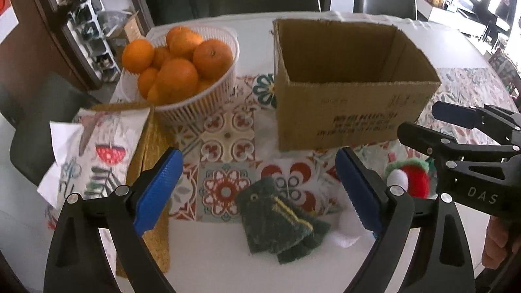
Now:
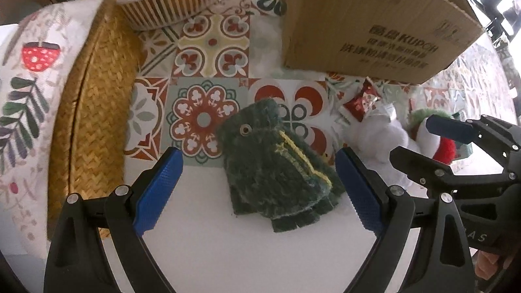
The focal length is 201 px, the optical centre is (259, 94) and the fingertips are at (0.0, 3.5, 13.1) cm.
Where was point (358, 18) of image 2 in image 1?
[321, 116]
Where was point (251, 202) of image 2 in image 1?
[261, 243]
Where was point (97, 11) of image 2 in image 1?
[145, 122]
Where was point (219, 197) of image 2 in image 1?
[239, 242]
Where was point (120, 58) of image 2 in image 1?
[161, 151]
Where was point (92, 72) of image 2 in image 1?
[146, 162]
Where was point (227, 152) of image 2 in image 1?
[243, 212]
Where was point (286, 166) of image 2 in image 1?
[279, 218]
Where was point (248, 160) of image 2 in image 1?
[256, 216]
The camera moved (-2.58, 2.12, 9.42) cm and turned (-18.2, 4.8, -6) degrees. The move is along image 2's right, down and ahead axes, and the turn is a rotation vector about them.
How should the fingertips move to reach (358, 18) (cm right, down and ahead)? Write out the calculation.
Match in image 1: (321, 116)
Lens distortion: too large to triangulate
Depth by eye ≈ 14.5 cm
Right of the camera ≈ 8.3 cm
Down from the camera ≈ -6.3 cm
From the fingertips = (right, down, depth) - fingertips = (8.3, -6.3, 14.5) - (0.0, 3.5, 13.1) = (8.3, -9.8, 1.4) cm
Would closing now pinch that exact spot? no
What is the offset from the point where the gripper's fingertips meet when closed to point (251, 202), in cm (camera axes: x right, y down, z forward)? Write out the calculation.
Match in image 1: (261, 243)
Lens distortion: too large to triangulate
Depth by eye ≈ 15.5 cm
Right of the camera ≈ -0.7 cm
Down from the camera ≈ 9.3 cm
From the fingertips = (right, down, depth) - fingertips = (-0.7, 9.3, 15.5) - (0.0, 3.5, 13.1) = (-0.7, 5.8, 2.4) cm
Would closing now pinch that exact spot? no
